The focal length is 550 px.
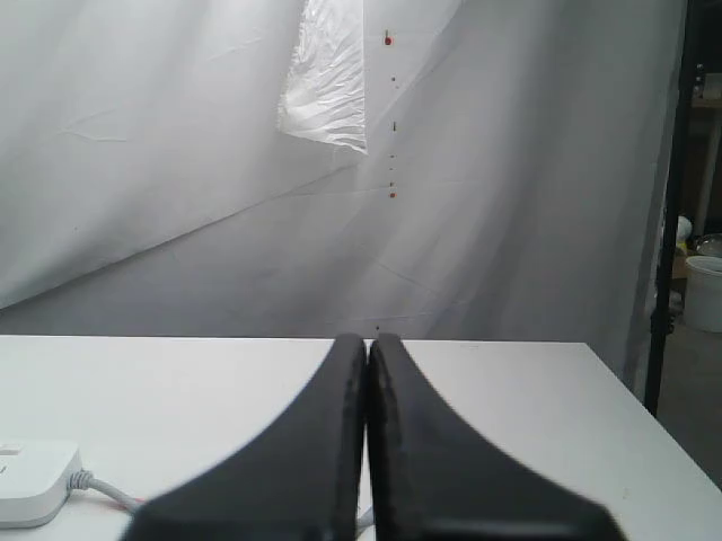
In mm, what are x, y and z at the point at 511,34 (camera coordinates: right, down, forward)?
(229, -323, 847)

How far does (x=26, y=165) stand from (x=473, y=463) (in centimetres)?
95.1

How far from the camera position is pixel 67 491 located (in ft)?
1.354

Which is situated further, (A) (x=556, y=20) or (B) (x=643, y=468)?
(A) (x=556, y=20)

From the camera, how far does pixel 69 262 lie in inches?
35.20

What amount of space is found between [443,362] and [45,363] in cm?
44.5

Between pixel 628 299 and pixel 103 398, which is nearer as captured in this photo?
pixel 103 398

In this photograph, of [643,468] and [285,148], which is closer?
[643,468]

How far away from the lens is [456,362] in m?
0.645

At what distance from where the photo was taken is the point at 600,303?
3.162 feet

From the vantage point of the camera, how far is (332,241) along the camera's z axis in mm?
915

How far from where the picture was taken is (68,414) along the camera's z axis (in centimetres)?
52.6

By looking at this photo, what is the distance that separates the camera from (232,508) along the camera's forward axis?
0.178ft

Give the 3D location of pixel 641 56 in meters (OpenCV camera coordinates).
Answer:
(0.429, -0.292, 0.857)

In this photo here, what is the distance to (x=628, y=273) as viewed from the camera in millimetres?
949

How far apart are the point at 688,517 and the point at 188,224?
739mm

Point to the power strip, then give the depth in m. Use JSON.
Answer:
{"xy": [32, 481], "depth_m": 0.394}

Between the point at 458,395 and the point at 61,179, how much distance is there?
2.218 feet
